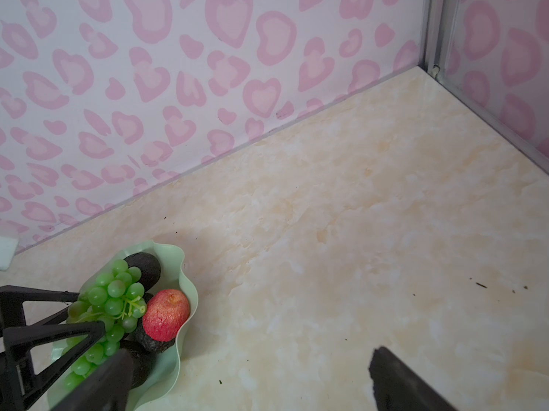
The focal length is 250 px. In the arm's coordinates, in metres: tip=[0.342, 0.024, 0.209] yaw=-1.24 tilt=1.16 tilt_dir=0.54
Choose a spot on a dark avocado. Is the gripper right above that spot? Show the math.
Dark avocado: at (144, 260)
Going straight down, the gripper lands at: (333, 396)
Gap right in the picture ≈ -0.206 m
Gap up in the picture ≈ 0.145 m
Picture right, in the arm's axes = (cos(yaw), sin(yaw)) = (cos(-1.24), sin(-1.24)) = (0.325, -0.946)
Picture up, in the arm's axes = (-sin(yaw), cos(yaw)) = (0.946, 0.325)
Move = gap right × picture right + gap up × picture up = -0.206 × (0.325, -0.946) + 0.145 × (0.946, 0.325) = (0.070, 0.242) m
New position = tip + move = (0.342, 0.024) + (0.070, 0.242) = (0.412, 0.266) m
Distance to move = √(0.070² + 0.242²) = 0.252 m
Lined up (within 0.02 m)? 0.252 ≥ 0.02, so no
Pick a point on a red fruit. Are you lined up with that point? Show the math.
Red fruit: at (166, 316)
Going straight down, the gripper lands at: (333, 396)
Gap right in the picture ≈ -0.164 m
Gap up in the picture ≈ 0.074 m
Picture right, in the arm's axes = (cos(yaw), sin(yaw)) = (cos(-1.24), sin(-1.24)) = (0.325, -0.946)
Picture up, in the arm's axes = (-sin(yaw), cos(yaw)) = (0.946, 0.325)
Move = gap right × picture right + gap up × picture up = -0.164 × (0.325, -0.946) + 0.074 × (0.946, 0.325) = (0.017, 0.179) m
New position = tip + move = (0.342, 0.024) + (0.017, 0.179) = (0.359, 0.203) m
Distance to move = √(0.017² + 0.179²) = 0.180 m
Lined up (within 0.02 m)? 0.180 ≥ 0.02, so no
